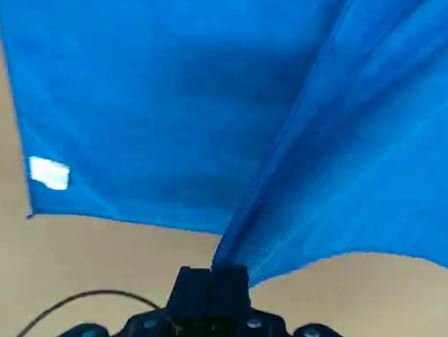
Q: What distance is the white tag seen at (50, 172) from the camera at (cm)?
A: 29.6
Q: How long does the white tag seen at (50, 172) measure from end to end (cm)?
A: 3.4
